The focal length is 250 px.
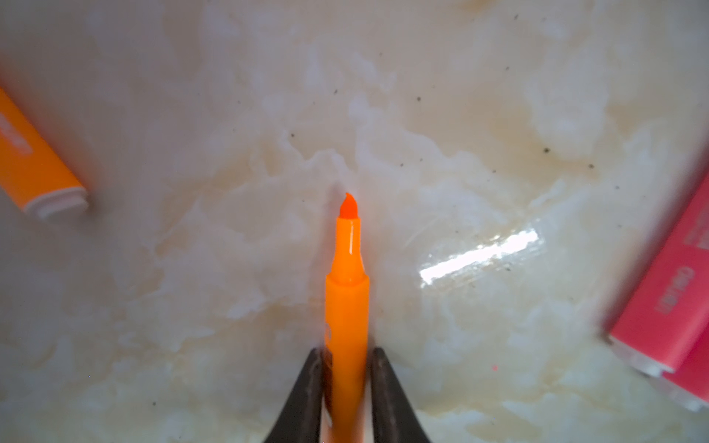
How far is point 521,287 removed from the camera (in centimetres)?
9.0

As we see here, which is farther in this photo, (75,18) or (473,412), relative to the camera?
(473,412)

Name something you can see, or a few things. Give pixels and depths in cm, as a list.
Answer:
- orange pen (347,306): 8.0 cm

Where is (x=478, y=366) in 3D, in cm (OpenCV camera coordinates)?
(5.2, 5.3, 9.6)

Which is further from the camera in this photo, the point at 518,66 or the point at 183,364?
the point at 183,364

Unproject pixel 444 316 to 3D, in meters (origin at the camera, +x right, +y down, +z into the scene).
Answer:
(0.037, 0.033, 0.093)

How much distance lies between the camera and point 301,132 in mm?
83

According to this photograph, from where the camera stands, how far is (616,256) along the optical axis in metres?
0.087

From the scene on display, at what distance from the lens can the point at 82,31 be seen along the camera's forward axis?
80mm

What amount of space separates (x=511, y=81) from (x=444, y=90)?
0.069ft

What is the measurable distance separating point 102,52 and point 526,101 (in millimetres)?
138

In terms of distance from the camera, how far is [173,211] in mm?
89

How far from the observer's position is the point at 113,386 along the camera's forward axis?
0.103 m

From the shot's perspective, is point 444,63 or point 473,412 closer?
point 444,63

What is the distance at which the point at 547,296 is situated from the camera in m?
0.091

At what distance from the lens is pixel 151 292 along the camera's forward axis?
95 millimetres

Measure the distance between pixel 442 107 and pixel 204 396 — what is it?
0.451ft

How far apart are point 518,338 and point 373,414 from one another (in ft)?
0.199
